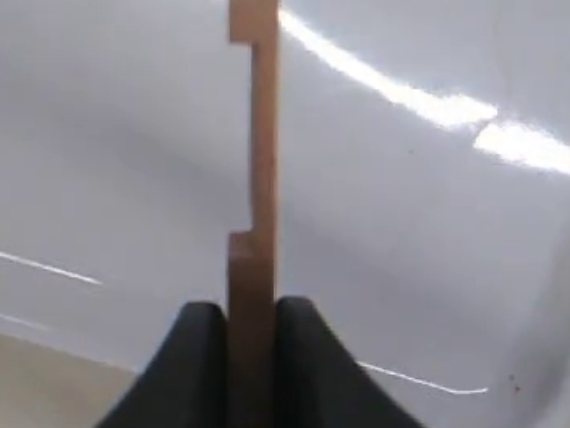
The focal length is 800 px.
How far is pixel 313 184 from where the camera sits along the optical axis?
0.22 m

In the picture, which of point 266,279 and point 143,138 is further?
point 143,138

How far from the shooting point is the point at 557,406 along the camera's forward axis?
24.0cm

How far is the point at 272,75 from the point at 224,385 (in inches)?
1.53

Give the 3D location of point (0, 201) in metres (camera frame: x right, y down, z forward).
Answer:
(-0.078, -0.003, 0.213)

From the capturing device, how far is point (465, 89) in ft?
0.72

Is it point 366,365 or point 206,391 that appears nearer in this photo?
point 206,391

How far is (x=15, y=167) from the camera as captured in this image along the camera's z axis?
212 millimetres

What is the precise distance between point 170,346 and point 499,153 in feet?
0.49

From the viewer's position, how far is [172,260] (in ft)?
0.73

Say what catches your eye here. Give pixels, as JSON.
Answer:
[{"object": "stick", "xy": [256, 60]}]

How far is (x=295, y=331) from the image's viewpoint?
0.342ft

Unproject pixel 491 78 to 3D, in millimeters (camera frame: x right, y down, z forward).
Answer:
(55, -37, 220)

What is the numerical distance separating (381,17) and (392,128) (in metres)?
0.03

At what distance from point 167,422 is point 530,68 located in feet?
0.56

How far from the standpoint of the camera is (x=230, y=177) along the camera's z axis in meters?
0.22

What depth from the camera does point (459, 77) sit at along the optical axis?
21.9 cm

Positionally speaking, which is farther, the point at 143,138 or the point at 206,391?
the point at 143,138
